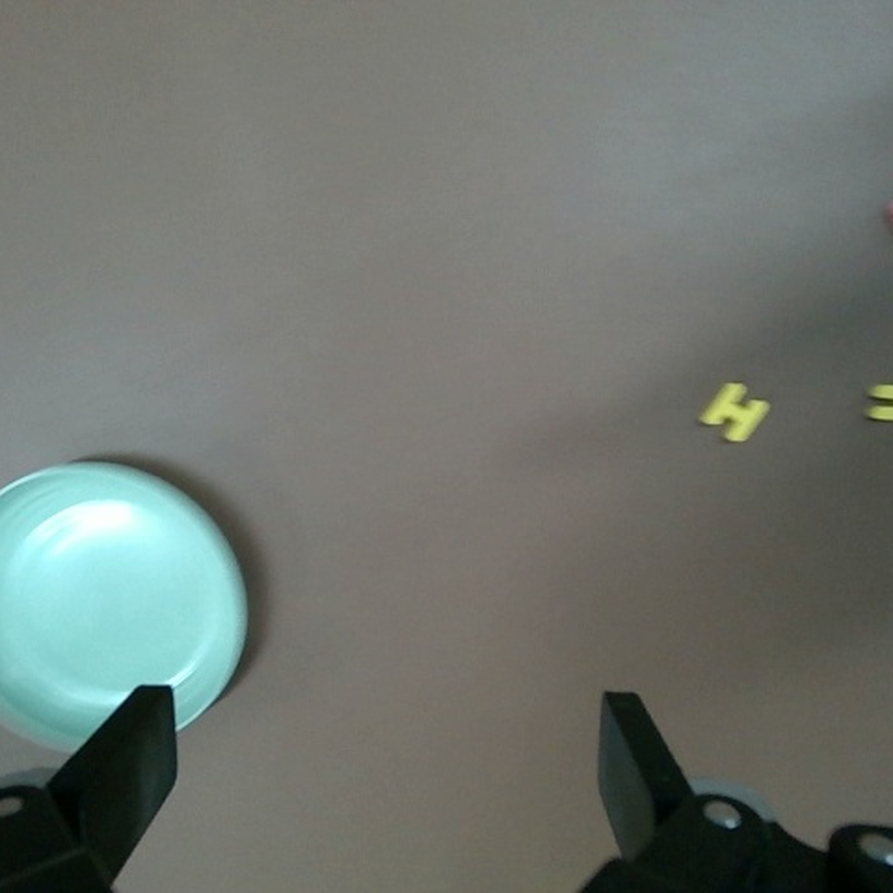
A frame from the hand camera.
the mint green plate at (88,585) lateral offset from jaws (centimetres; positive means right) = -23.1
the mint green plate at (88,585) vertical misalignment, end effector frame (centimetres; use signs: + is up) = -5.7
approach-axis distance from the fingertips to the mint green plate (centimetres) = 32.9
